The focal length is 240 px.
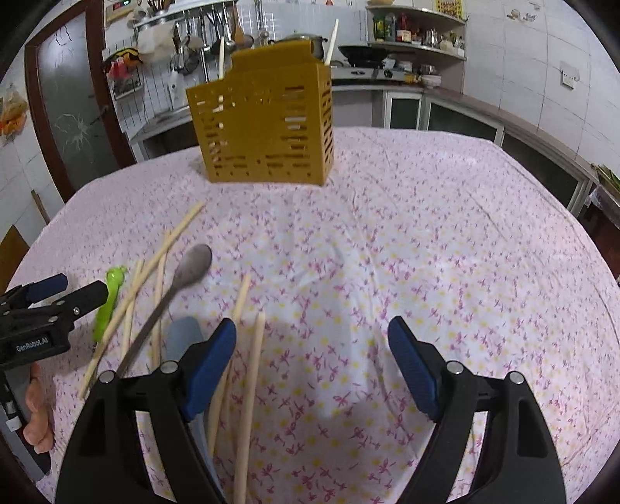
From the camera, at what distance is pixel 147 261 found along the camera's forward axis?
0.614ft

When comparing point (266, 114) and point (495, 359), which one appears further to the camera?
point (266, 114)

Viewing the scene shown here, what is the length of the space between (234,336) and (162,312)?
0.272ft

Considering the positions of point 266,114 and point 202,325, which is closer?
point 202,325

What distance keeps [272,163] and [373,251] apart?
152 mm

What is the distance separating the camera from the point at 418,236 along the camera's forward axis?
184mm

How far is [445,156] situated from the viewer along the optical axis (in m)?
0.296

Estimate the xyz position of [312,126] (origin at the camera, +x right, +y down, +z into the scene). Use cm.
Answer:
(0.2, -12.4, 20.8)

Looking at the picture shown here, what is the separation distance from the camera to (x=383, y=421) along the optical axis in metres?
0.096

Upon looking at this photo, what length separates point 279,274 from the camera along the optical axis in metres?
0.168

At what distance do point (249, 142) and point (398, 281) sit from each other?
203 millimetres

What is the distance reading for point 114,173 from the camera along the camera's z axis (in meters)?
0.405

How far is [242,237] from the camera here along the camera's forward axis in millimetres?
199

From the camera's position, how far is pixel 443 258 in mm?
165

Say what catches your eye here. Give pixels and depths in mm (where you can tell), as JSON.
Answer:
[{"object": "pink flowered cloth", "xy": [426, 252], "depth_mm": 171}, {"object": "dark door", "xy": [69, 101]}]

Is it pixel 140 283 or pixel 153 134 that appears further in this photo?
pixel 153 134

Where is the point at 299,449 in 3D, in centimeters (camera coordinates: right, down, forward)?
(-0.6, 9.6, 8.9)

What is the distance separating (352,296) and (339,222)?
0.075 metres
